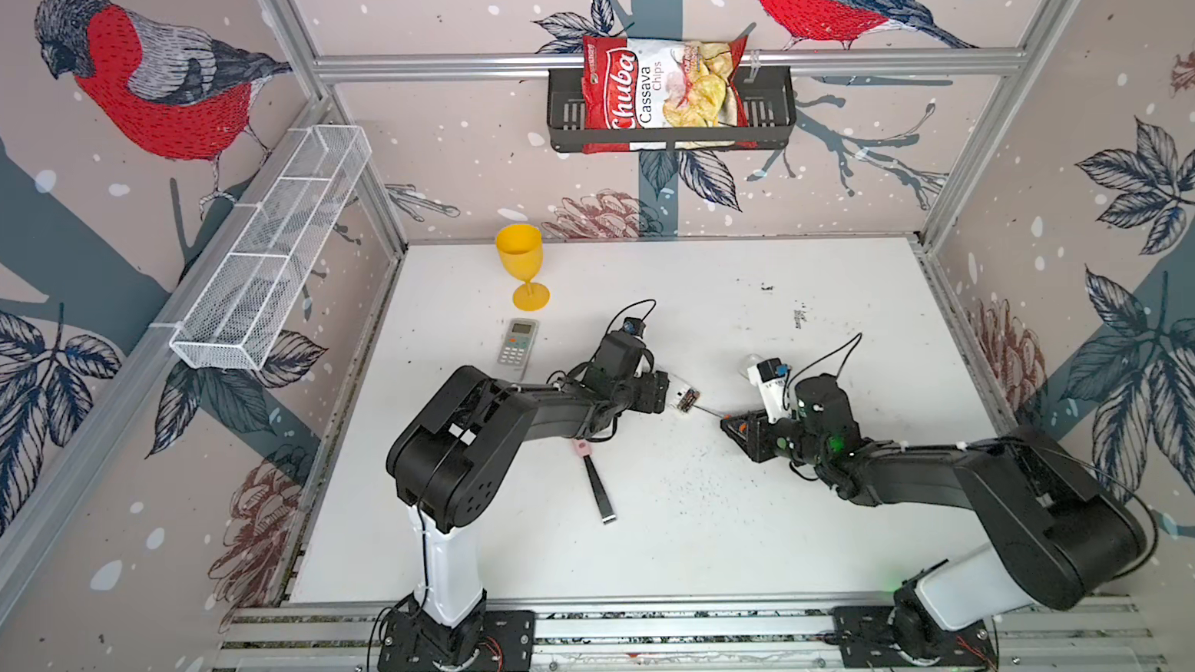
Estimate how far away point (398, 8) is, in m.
0.909
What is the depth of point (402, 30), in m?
0.927
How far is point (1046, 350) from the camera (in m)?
0.944
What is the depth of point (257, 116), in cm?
84.1
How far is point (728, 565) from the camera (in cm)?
81.7
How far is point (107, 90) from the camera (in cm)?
61.1
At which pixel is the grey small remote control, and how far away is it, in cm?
(519, 341), 105.9 cm
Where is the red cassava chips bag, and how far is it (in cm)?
(637, 94), 88.5 cm
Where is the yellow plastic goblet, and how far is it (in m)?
(521, 245), 1.048 m
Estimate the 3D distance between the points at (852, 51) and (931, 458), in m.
0.705
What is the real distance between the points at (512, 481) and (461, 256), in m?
0.781
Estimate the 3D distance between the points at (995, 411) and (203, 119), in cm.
132.5
